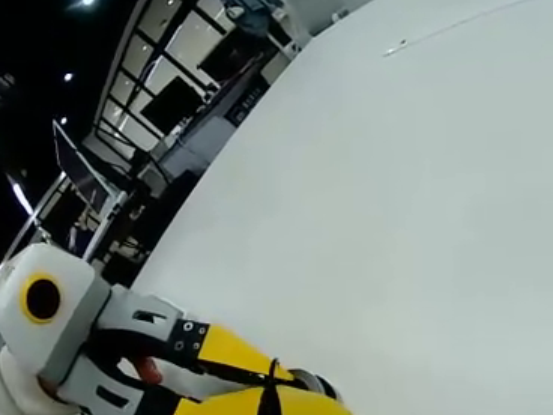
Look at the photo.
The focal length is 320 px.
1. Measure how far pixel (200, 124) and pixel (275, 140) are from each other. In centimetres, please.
186.0 centimetres.
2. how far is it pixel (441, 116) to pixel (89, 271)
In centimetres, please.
27.0 centimetres.
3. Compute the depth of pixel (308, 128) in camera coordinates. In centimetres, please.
41.5 centimetres.
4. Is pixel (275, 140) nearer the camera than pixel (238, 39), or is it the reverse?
Pixel (275, 140).
